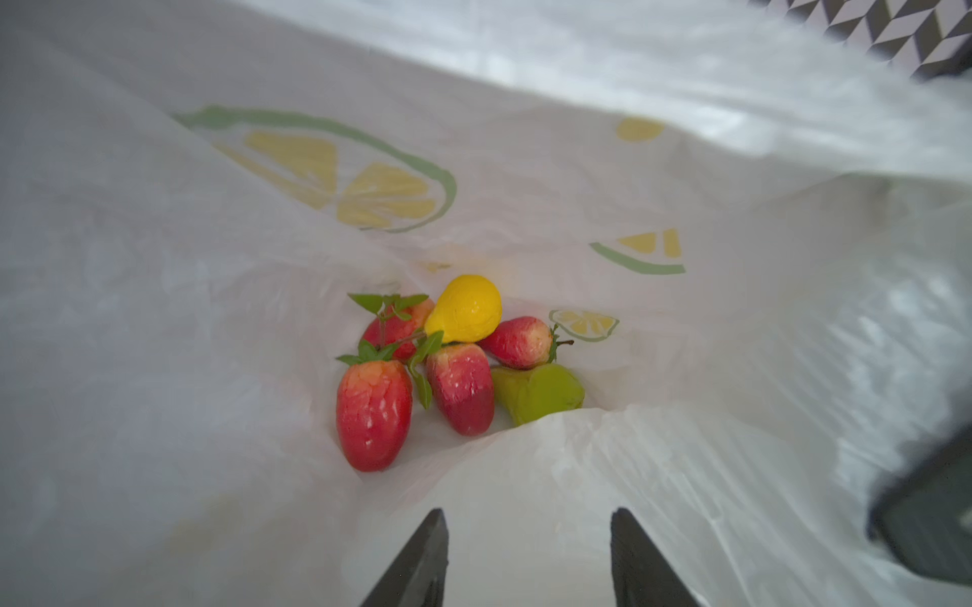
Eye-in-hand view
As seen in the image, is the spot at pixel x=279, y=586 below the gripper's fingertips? Yep.
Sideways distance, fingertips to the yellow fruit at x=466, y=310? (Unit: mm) Looks like 37 mm to the left.
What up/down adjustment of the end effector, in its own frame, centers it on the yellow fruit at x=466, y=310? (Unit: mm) Move the gripper 27 mm down.
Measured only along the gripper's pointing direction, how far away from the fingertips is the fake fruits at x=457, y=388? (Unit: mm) 166 mm along the approach axis.
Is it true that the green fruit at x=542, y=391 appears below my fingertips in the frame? Nope.
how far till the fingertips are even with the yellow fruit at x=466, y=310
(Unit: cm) Roughly 19.6 cm.
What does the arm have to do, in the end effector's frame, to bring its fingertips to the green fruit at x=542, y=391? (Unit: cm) It's 2.5 cm to the right, 8.4 cm down and 16.9 cm forward.
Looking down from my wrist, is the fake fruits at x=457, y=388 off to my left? yep
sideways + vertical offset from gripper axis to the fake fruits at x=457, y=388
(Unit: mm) To line the gripper up with the fake fruits at x=457, y=388 in its own frame, it should move 45 mm to the left and 79 mm down.
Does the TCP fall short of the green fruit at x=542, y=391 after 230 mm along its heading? nope
